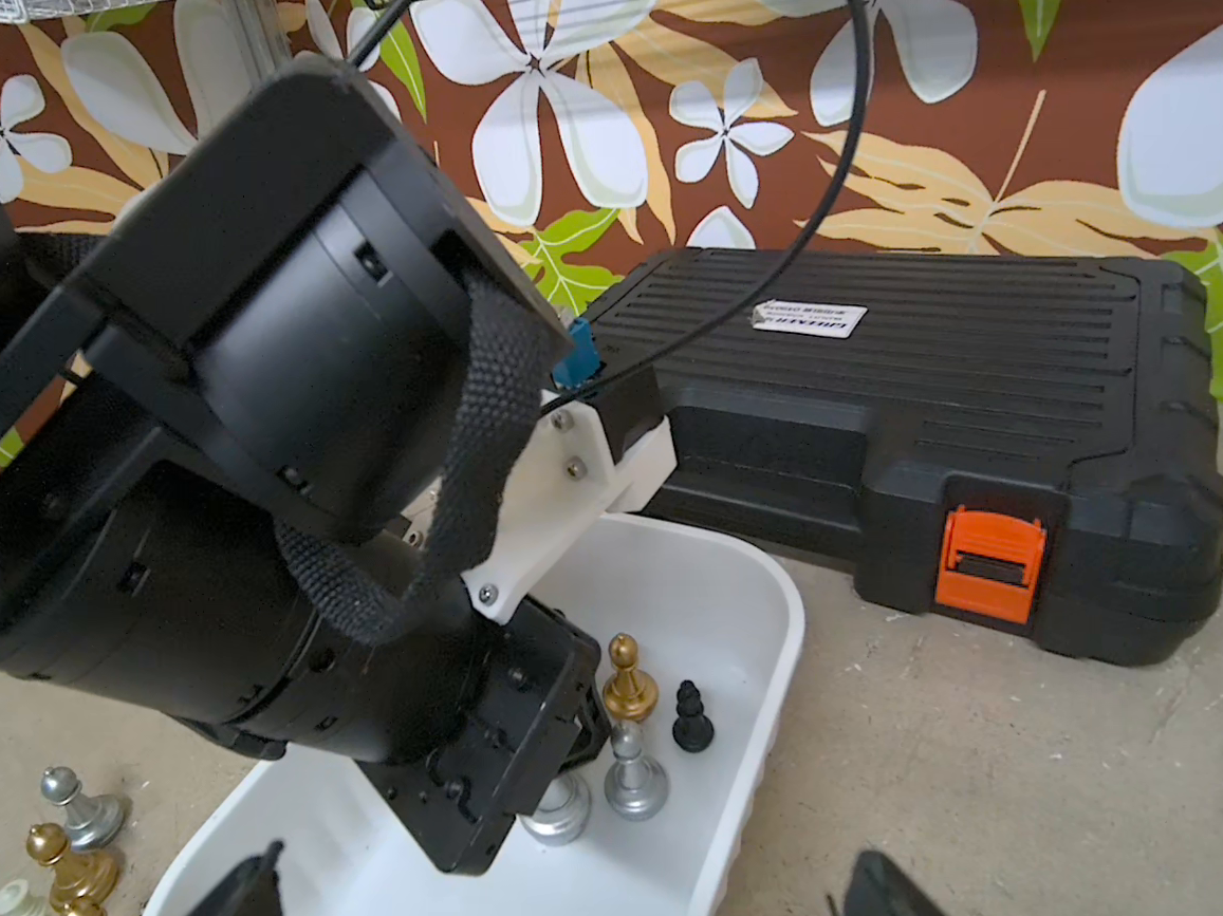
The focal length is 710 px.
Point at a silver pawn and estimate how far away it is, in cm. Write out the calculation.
Position in the image: (92, 814)
Endpoints: (40, 789), (114, 834)
Span in the image = √((114 - 40)² + (834 - 789)²) = 87 px
Real span ≈ 3.7 cm
Distance = focal length × real span / span in the image = 710 × 3.7 / 87 = 30.2 cm
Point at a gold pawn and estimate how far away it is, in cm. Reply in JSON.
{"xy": [628, 690], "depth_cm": 31.9}
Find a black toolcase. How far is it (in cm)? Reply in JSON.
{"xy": [980, 448], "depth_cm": 31.2}
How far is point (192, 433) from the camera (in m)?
0.118
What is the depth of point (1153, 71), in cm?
40.7
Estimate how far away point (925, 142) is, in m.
0.484
